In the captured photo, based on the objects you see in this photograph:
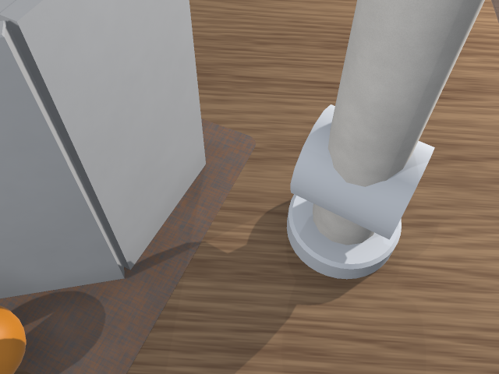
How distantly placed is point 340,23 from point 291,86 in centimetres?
16.4

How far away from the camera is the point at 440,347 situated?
20.37 inches

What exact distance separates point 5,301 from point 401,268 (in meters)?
0.44

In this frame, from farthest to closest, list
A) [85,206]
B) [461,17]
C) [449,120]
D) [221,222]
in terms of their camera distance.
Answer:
[449,120] > [221,222] > [85,206] > [461,17]

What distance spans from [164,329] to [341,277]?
200 millimetres

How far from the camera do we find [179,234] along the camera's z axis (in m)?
0.58

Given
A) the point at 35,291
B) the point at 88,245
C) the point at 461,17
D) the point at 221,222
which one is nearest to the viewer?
the point at 461,17

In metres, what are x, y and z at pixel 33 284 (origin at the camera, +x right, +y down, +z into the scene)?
(-0.227, 0.102, 0.522)

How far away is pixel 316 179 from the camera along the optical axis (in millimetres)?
460

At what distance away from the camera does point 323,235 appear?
54.8 cm

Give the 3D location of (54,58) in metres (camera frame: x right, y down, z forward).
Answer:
(-0.124, -0.082, 0.315)

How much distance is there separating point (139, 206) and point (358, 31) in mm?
291

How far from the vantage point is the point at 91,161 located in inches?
15.78

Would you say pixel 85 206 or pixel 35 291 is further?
pixel 35 291

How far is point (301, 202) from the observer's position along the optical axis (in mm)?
571

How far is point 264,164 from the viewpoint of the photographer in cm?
64.4

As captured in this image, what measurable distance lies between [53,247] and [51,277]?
0.07m

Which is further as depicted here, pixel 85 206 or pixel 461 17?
pixel 85 206

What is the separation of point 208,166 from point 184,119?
12.2cm

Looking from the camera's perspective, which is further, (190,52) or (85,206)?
(190,52)

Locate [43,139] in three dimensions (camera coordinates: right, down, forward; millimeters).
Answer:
(-143, -33, 344)

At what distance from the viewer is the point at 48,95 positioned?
0.33 m

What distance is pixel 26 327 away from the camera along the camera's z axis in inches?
20.57
